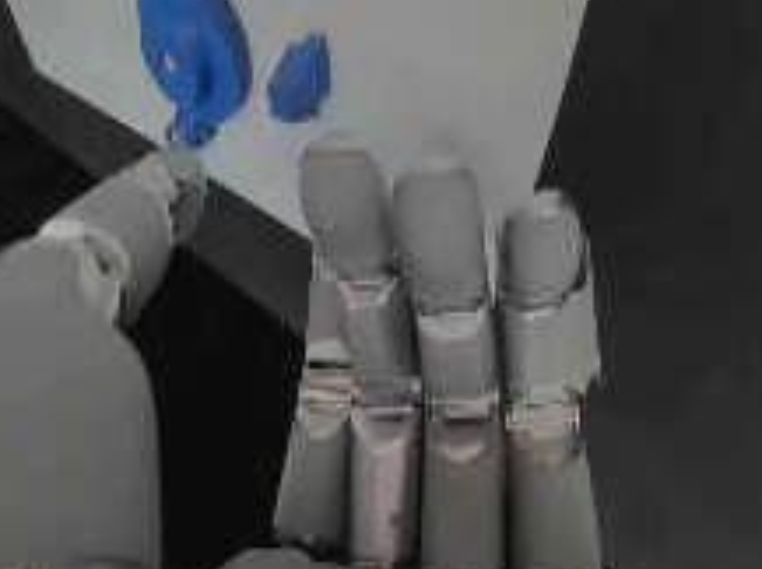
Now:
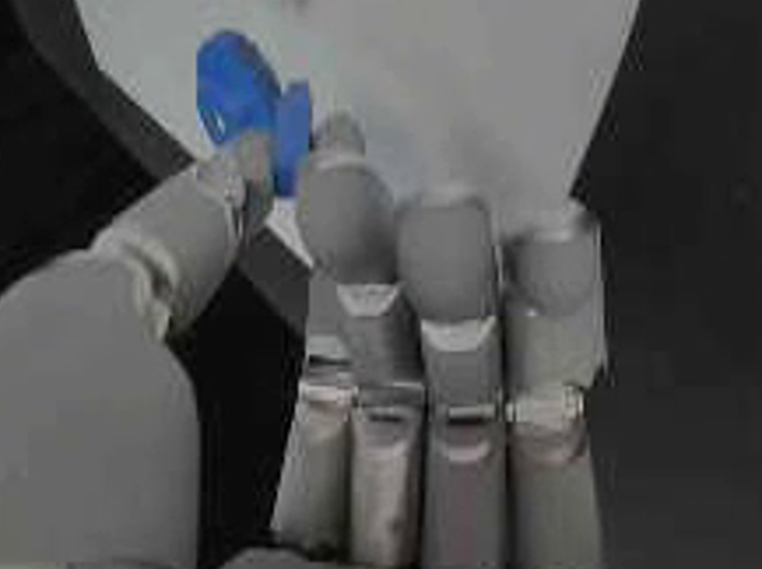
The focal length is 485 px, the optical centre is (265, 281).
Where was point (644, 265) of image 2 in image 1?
[673, 87]
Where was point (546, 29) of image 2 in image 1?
out of view
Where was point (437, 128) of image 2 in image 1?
out of view
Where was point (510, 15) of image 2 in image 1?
out of view
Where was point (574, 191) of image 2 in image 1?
[583, 20]
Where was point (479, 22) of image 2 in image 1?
out of view
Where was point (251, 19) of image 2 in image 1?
out of view
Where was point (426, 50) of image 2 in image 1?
out of view
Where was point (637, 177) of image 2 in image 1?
out of view
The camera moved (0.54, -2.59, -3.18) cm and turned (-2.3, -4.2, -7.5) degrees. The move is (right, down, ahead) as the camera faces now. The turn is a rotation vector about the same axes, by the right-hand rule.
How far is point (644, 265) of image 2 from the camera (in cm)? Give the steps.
Match in image 1: (673, 87)
Lens distortion: too large to triangulate
Estimated depth ~ 11.9 cm
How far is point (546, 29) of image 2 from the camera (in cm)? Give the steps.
Match in image 1: out of view, so can't triangulate
Estimated depth ~ 10.4 cm
